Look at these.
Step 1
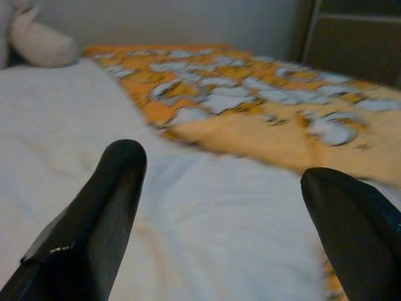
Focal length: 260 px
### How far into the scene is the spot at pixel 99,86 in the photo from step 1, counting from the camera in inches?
The distance from the camera to the spot at pixel 99,86 in the photo from step 1 comes out to 30.2 inches.

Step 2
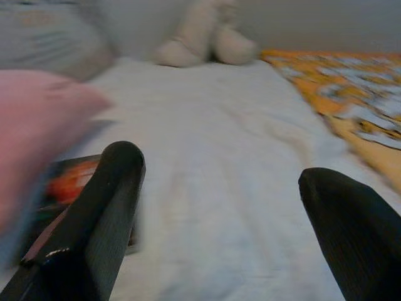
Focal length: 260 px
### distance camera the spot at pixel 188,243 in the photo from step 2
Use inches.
Seen from the camera, the spot at pixel 188,243 in the photo from step 2 lies at a depth of 12.9 inches.

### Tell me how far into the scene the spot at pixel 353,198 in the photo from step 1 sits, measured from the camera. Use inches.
The camera is separated from the spot at pixel 353,198 in the photo from step 1 by 2.9 inches.

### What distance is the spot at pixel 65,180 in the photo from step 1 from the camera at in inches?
The distance between the lens and the spot at pixel 65,180 in the photo from step 1 is 15.5 inches.

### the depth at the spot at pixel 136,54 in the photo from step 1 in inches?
Relative to the camera, the spot at pixel 136,54 in the photo from step 1 sits at a depth of 44.6 inches.

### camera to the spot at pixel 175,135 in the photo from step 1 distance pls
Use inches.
The spot at pixel 175,135 in the photo from step 1 sits 19.9 inches from the camera.

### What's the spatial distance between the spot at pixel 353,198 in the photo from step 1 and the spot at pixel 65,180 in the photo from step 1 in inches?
The spot at pixel 65,180 in the photo from step 1 lies at a distance from the spot at pixel 353,198 in the photo from step 1 of about 16.1 inches.

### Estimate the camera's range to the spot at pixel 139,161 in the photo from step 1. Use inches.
Judging by eye, the spot at pixel 139,161 in the photo from step 1 is 3.7 inches from the camera.

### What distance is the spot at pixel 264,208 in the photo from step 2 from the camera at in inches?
The camera depth at the spot at pixel 264,208 in the photo from step 2 is 14.6 inches.

